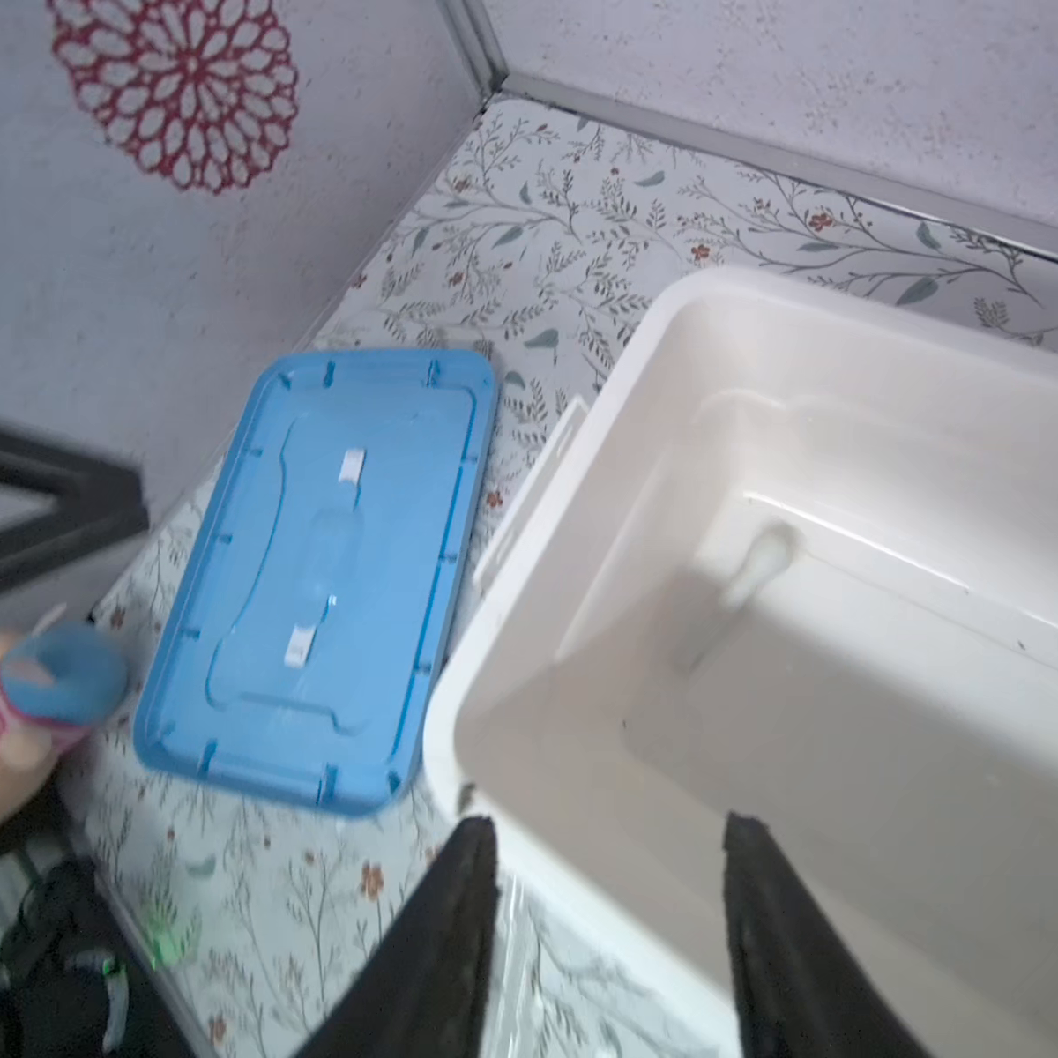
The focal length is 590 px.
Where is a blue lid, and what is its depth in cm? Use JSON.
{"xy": [319, 578], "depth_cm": 46.3}
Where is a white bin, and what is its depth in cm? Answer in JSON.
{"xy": [548, 596], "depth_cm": 24.9}
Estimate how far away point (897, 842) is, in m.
0.317
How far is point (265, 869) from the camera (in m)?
0.403
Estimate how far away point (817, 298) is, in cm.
24.1
